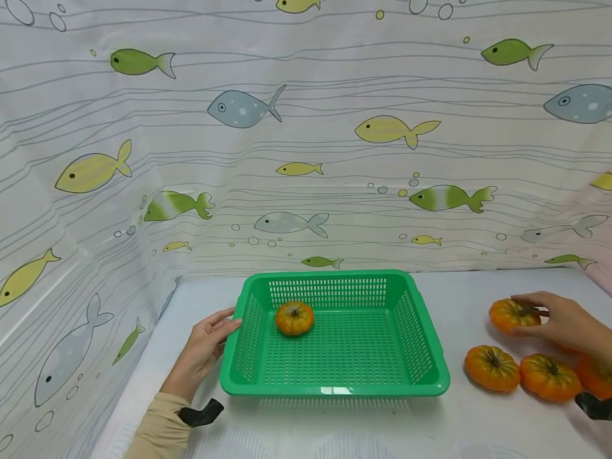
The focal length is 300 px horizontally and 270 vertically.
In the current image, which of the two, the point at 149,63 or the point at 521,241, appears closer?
the point at 149,63

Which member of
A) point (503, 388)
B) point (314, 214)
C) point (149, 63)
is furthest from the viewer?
point (314, 214)

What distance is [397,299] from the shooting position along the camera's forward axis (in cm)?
64.3

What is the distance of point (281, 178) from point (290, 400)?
44.7 cm

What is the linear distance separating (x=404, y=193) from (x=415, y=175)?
4.8cm

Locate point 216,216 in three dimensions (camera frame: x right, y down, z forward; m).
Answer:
(-0.194, -0.031, 0.644)

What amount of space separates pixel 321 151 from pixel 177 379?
494 mm

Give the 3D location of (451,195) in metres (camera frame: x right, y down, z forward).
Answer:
(0.304, -0.079, 0.632)

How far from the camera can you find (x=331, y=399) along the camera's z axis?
0.510 meters

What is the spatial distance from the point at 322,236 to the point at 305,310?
190 millimetres

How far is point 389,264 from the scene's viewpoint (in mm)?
745

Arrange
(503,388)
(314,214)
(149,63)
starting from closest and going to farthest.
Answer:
(149,63)
(503,388)
(314,214)

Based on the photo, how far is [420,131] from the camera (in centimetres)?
54.6

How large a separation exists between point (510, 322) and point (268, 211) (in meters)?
0.517

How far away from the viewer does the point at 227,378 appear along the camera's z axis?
17.88 inches

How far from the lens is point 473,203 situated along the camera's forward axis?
64.6cm

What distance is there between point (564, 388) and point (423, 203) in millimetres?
405

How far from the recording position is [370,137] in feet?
1.812

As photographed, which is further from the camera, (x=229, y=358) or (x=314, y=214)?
(x=314, y=214)

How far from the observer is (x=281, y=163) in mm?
576

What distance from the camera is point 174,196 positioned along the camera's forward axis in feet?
1.979

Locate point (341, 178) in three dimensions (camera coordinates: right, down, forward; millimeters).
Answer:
(72, -114, 605)

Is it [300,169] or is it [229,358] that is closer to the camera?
[229,358]
